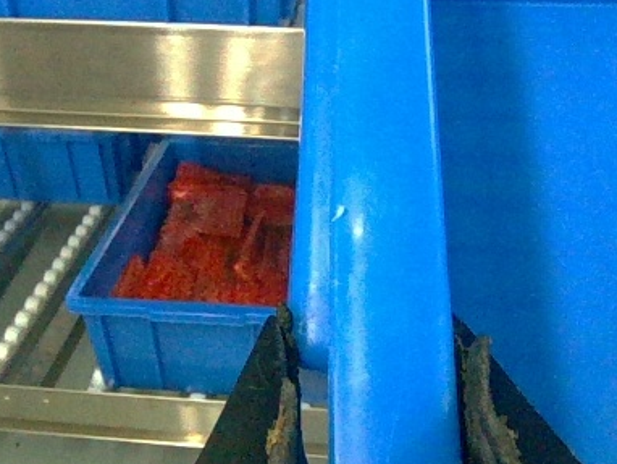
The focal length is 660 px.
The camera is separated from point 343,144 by 90 mm.
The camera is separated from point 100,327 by 847 mm.
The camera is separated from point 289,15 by 532 mm.
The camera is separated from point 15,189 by 1221 mm.
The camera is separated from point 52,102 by 563 mm.
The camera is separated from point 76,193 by 1217 mm.
